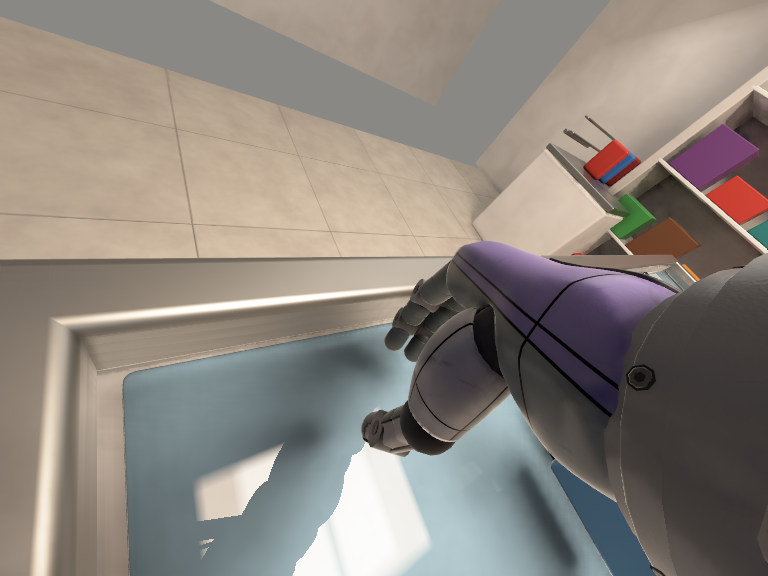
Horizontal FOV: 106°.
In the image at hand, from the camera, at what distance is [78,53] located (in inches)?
52.29

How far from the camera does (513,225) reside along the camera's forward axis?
6.958 ft

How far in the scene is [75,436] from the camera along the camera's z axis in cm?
10.2

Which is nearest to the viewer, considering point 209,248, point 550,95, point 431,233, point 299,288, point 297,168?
point 299,288

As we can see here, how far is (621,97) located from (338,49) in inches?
103.10

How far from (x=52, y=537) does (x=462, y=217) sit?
2.521 m

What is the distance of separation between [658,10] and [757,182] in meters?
1.495

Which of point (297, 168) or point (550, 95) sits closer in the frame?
point (297, 168)

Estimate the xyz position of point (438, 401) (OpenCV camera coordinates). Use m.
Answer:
(0.017, 0.036, 0.093)

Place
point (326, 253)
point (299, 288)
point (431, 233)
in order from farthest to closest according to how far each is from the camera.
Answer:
point (431, 233)
point (326, 253)
point (299, 288)

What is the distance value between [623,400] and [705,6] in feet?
11.447

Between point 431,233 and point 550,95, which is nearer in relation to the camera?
point 431,233

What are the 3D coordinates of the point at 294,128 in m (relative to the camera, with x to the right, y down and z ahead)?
(-0.580, -1.033, 1.884)

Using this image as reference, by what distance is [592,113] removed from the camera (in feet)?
8.275

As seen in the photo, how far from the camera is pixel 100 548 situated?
11.8 cm

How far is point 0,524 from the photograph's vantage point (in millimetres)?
82

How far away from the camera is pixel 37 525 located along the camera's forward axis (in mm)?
85

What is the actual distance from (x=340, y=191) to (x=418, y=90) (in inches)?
111.11

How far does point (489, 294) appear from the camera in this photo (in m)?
0.091

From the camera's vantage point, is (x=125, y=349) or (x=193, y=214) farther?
(x=193, y=214)

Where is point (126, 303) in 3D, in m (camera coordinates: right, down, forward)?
(-0.112, 0.007, 0.127)

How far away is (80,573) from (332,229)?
1492 mm

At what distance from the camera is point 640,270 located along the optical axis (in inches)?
30.18
